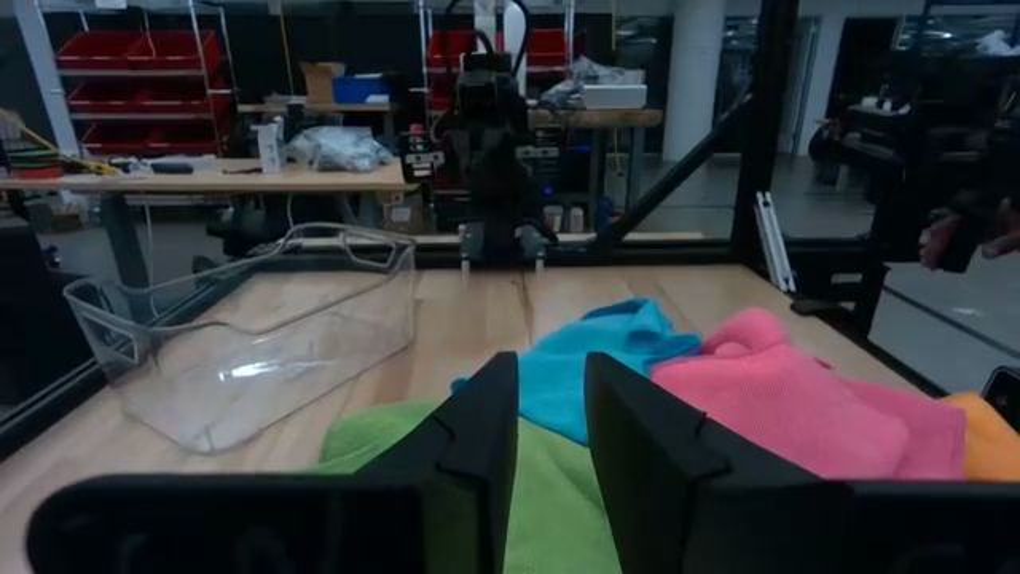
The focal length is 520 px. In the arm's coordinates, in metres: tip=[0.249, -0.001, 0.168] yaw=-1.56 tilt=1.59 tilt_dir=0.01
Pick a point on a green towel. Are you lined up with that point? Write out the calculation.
Green towel: at (558, 536)
Spot straight below the gripper: below the image
Offset right in the image ≈ 0.011 m
Offset up in the image ≈ 0.120 m
Image right, in the arm's axes = (cos(yaw), sin(yaw)) = (cos(-1.56), sin(-1.56)) = (0.011, -1.000)
Image up, in the arm's axes = (-sin(yaw), cos(yaw)) = (1.000, 0.011)
Move = offset right × image right + offset up × image up = 0.011 × (0.011, -1.000) + 0.120 × (1.000, 0.011) = (0.120, -0.010) m
Target = tip + move = (0.249, -0.001) + (0.120, -0.010) = (0.369, -0.011) m
Distance to move = √(0.120² + (-0.010)²) = 0.120 m
Lined up (within 0.02 m)? 0.120 ≥ 0.02, so no
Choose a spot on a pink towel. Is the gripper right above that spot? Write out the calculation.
Pink towel: at (858, 429)
Spot straight below the gripper: below the image
Offset right in the image ≈ 0.192 m
Offset up in the image ≈ 0.164 m
Image right, in the arm's axes = (cos(yaw), sin(yaw)) = (cos(-1.56), sin(-1.56)) = (0.011, -1.000)
Image up, in the arm's axes = (-sin(yaw), cos(yaw)) = (1.000, 0.011)
Move = offset right × image right + offset up × image up = 0.192 × (0.011, -1.000) + 0.164 × (1.000, 0.011) = (0.166, -0.190) m
Target = tip + move = (0.249, -0.001) + (0.166, -0.190) = (0.415, -0.191) m
Distance to move = √(0.166² + (-0.190)²) = 0.252 m
Lined up (within 0.02 m)? 0.252 ≥ 0.02, so no
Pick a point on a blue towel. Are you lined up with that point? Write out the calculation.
Blue towel: at (625, 329)
Spot straight below the gripper: below the image
Offset right in the image ≈ 0.095 m
Offset up in the image ≈ 0.365 m
Image right, in the arm's axes = (cos(yaw), sin(yaw)) = (cos(-1.56), sin(-1.56)) = (0.011, -1.000)
Image up, in the arm's axes = (-sin(yaw), cos(yaw)) = (1.000, 0.011)
Move = offset right × image right + offset up × image up = 0.095 × (0.011, -1.000) + 0.365 × (1.000, 0.011) = (0.366, -0.091) m
Target = tip + move = (0.249, -0.001) + (0.366, -0.091) = (0.615, -0.092) m
Distance to move = √(0.366² + (-0.091)²) = 0.377 m
Lined up (within 0.02 m)? 0.377 ≥ 0.02, so no
